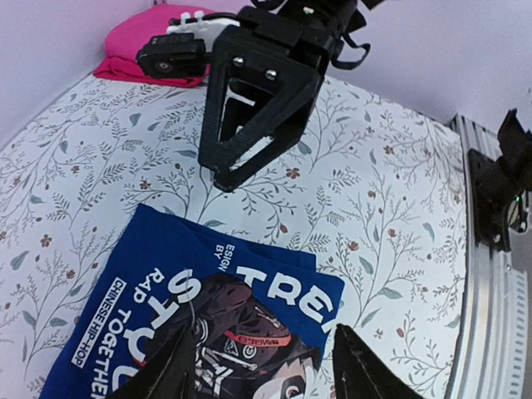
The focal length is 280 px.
Sweeping sideways from the photo's centre, which direction gets you to the bare floral table cover near column 366, row 195 before you hit the edge, right or left?
right
Splitting the photo down the middle, which half would be wrong to throw away if the part of the bare floral table cover near column 366, row 195 is needed, right or left?
right
